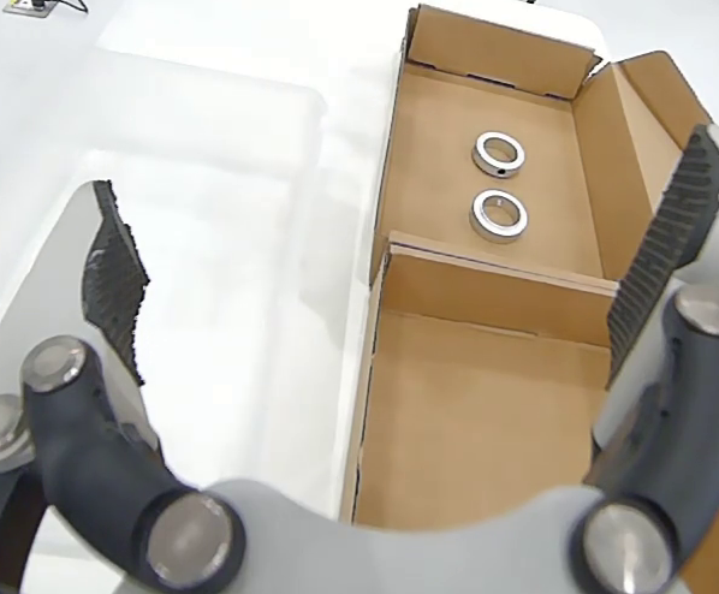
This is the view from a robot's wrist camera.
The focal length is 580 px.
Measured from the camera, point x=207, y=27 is 0.58 metres away.
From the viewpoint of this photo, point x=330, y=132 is 0.53 metres away.
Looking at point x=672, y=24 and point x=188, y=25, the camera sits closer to point x=188, y=25.
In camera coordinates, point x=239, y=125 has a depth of 0.48 metres.
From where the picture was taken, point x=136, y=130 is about 0.49 metres away.
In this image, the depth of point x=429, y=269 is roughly 0.40 metres.
